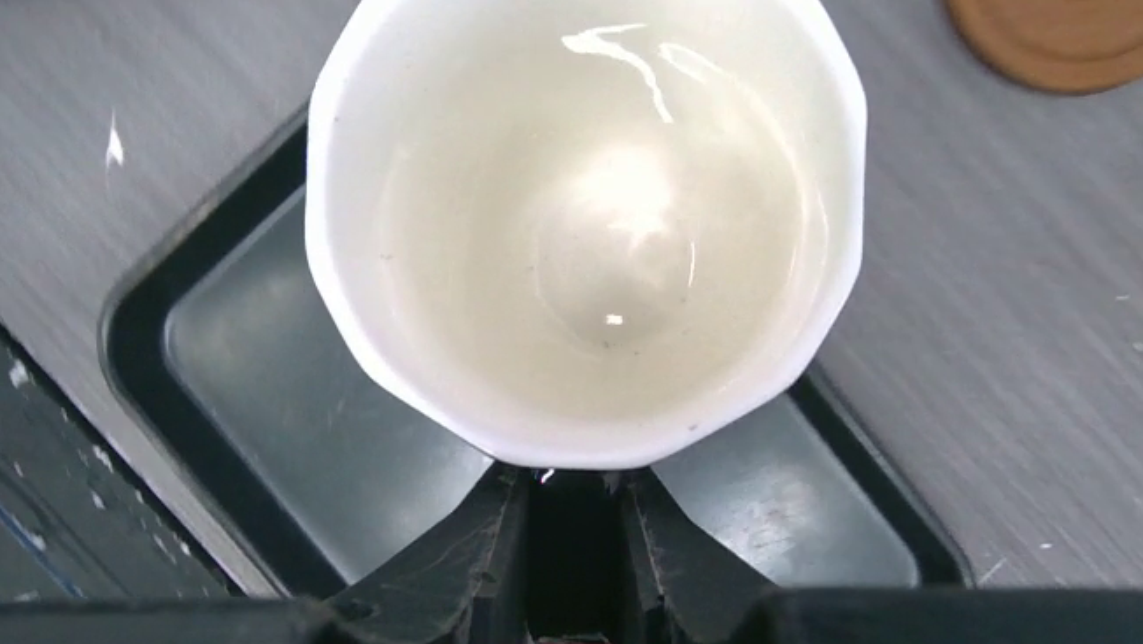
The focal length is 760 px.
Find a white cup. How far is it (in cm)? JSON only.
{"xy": [591, 127], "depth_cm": 13.4}
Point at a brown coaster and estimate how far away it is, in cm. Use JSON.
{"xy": [1077, 20], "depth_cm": 29.2}
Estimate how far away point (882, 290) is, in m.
0.32
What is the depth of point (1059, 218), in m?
0.31
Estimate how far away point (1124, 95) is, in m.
0.30
